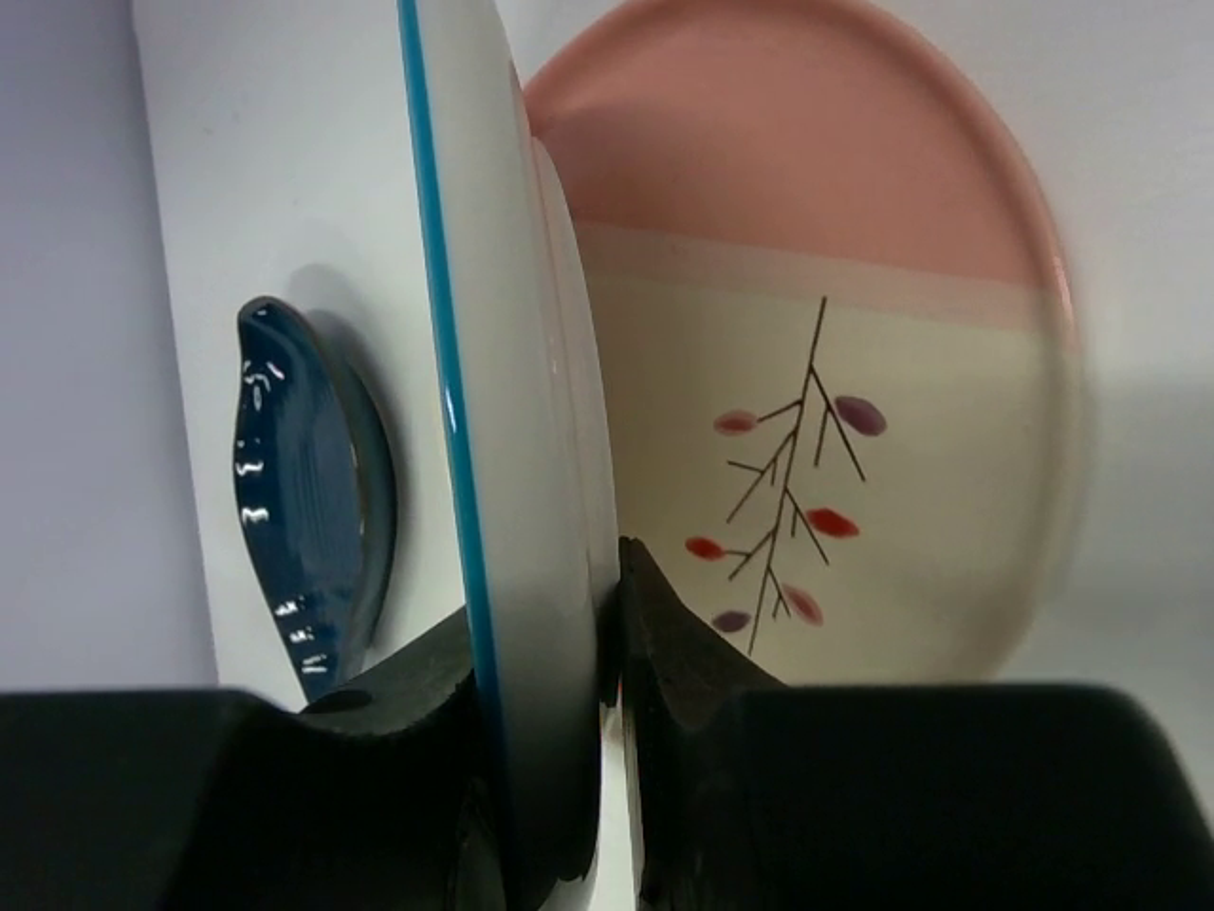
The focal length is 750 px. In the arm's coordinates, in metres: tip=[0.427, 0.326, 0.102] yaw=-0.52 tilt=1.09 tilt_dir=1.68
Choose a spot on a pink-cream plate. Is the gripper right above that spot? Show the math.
Pink-cream plate: pixel (854, 380)
Where the gripper would land: (757, 526)
Gap right in the picture ~ 0.026 m
Gap up in the picture ~ 0.035 m
Picture right, in the arm's axes = (cos(yaw), sin(yaw)) = (cos(-0.52), sin(-0.52)) = (0.868, -0.497)
Picture up, in the arm's axes = (-sin(yaw), cos(yaw)) = (0.497, 0.868)
Move = gap right * picture right + gap up * picture up = 0.026 * (0.868, -0.497) + 0.035 * (0.497, 0.868) = (0.040, 0.017) m
Target = tip + move = (0.427, 0.326) + (0.040, 0.017) = (0.467, 0.343) m
Distance to move = sqrt(0.040**2 + 0.017**2) = 0.043 m
Lined up (within 0.02 m)? 0.043 >= 0.02, so no
